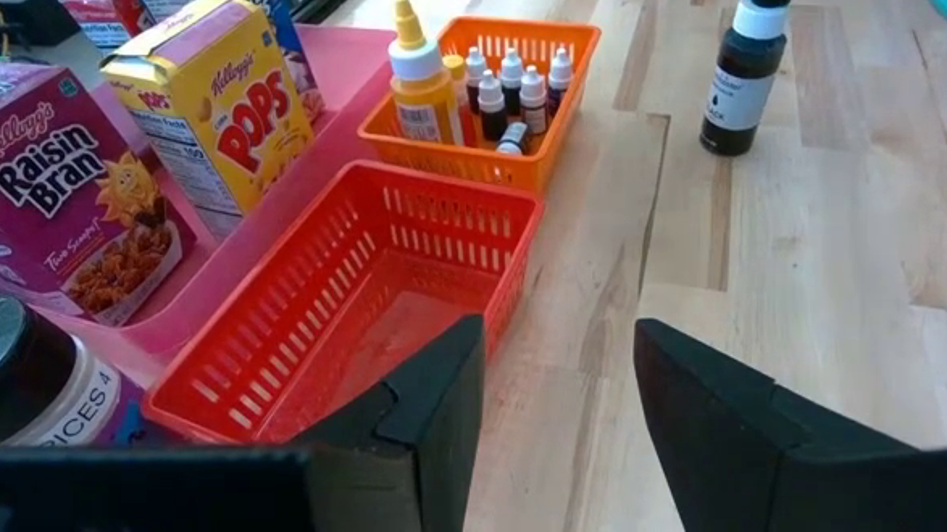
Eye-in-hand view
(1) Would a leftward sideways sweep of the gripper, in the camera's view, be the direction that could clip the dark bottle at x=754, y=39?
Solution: no
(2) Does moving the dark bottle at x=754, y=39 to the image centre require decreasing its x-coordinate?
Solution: yes
